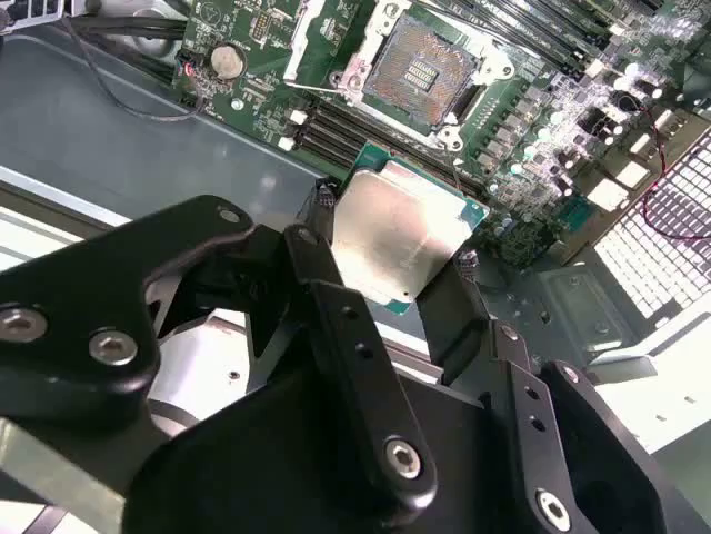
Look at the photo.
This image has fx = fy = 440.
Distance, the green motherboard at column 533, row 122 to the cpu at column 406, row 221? The cpu at column 406, row 221 lies at a distance from the green motherboard at column 533, row 122 of about 20.0 cm.
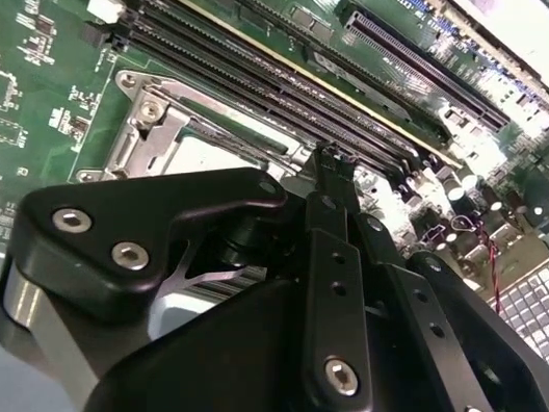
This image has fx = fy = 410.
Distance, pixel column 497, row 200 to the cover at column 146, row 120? The cover at column 146, row 120 lies at a distance from pixel column 497, row 200 of about 17.5 cm.
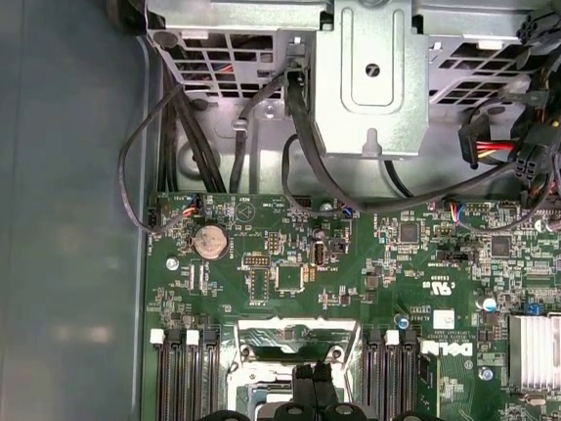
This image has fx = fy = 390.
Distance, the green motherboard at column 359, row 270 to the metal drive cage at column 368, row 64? The metal drive cage at column 368, row 64 lies at a distance from the green motherboard at column 359, row 270 of about 12.5 cm.
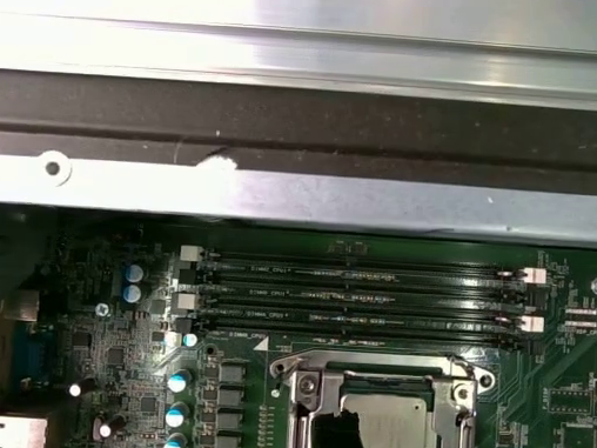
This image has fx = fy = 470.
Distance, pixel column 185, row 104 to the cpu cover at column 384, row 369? The cpu cover at column 384, row 369 lies at a distance from pixel column 185, row 104 of about 17.4 cm.
